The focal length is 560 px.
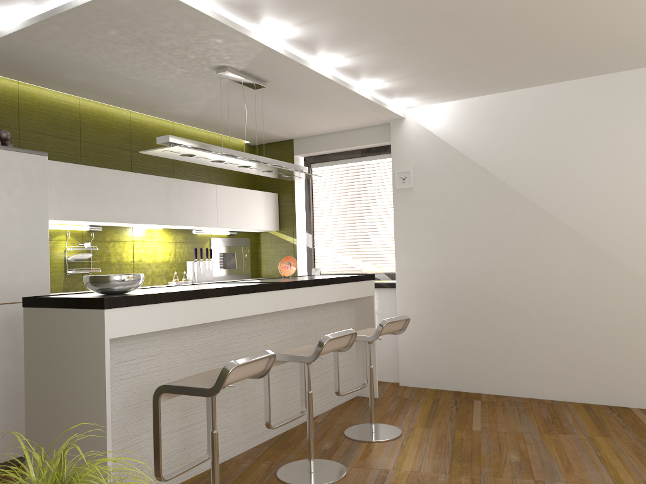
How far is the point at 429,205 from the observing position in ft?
17.8

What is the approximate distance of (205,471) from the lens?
3.45 meters

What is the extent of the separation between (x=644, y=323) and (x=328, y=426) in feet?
8.73

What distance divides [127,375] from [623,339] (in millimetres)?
3848

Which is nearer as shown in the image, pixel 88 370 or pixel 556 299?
pixel 88 370

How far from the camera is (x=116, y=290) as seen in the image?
2.98m

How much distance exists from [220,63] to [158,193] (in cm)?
150

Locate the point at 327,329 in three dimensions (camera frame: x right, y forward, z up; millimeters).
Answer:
(35, 4793, -754)

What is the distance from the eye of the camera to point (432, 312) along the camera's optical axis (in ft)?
17.7

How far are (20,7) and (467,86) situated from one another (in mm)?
3432

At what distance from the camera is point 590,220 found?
4.71 meters

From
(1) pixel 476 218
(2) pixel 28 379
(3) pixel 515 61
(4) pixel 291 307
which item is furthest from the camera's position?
(1) pixel 476 218

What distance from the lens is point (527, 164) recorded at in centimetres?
498

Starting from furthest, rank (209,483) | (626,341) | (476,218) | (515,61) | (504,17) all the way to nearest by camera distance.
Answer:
(476,218)
(626,341)
(515,61)
(504,17)
(209,483)

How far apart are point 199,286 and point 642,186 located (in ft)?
11.7

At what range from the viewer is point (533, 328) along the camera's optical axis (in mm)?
4936

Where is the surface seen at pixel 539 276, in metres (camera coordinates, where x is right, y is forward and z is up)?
(1.90, 4.91, -0.31)

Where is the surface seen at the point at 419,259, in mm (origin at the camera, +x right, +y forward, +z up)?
(949, 5482, -170)

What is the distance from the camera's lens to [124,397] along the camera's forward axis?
296 centimetres

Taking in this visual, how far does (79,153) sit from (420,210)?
10.2 feet

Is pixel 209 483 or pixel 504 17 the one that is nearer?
pixel 209 483

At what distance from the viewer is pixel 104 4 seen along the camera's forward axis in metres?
2.96

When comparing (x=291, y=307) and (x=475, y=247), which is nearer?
(x=291, y=307)
